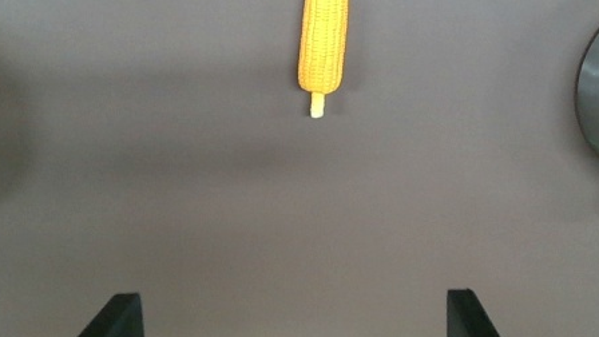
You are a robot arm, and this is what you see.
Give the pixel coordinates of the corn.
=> (324,26)
